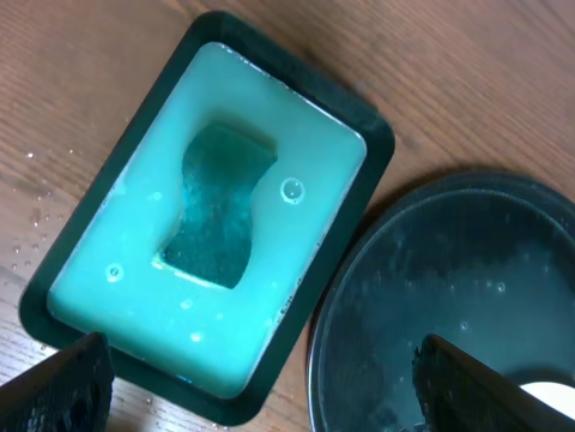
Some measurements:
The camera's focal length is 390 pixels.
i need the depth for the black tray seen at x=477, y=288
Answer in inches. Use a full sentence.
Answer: The z-distance from the camera to the black tray seen at x=477, y=288 is 15.4 in.
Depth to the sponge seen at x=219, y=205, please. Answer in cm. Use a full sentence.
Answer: The sponge seen at x=219, y=205 lies at roughly 31.4 cm from the camera.
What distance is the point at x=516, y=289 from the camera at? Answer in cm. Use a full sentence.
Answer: The point at x=516, y=289 lies at roughly 40.4 cm from the camera.
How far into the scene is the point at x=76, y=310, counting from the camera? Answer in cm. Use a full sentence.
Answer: The point at x=76, y=310 appears at a camera distance of 28.4 cm.
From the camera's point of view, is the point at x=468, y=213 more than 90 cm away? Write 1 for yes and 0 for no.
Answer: 0
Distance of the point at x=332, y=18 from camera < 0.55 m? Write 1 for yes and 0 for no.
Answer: 1
